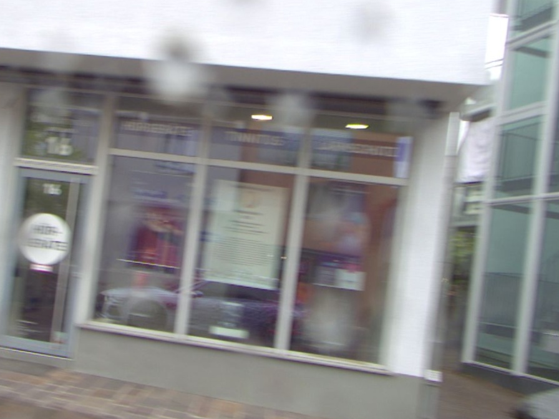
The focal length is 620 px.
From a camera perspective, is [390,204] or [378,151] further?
[390,204]

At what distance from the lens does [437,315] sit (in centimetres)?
706

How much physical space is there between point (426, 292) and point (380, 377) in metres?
1.02

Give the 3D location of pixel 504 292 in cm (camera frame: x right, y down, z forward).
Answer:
(479, 179, 1448)

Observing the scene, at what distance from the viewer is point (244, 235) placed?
735 centimetres

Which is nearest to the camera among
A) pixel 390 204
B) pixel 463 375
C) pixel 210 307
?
pixel 390 204

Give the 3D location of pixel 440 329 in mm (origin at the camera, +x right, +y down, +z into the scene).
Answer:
(1710, 1269, 7067)

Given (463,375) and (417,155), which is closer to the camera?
(417,155)

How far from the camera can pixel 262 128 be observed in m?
8.30

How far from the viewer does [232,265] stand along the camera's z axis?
7340mm

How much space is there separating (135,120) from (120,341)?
9.84 ft

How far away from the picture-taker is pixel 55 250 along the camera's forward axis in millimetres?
7024

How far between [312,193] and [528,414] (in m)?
4.23

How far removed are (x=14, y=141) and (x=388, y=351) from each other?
496 cm

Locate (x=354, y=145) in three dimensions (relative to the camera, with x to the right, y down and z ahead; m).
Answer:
(0.80, -0.68, 7.26)

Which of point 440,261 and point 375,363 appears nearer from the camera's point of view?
point 440,261

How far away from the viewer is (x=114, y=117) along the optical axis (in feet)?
23.7

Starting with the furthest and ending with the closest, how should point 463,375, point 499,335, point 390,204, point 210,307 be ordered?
point 499,335
point 463,375
point 210,307
point 390,204

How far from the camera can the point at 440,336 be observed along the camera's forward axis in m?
7.07

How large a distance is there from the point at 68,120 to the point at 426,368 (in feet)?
16.2

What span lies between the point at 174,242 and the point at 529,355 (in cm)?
699

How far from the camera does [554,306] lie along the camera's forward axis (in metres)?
13.8

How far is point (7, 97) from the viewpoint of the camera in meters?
7.19
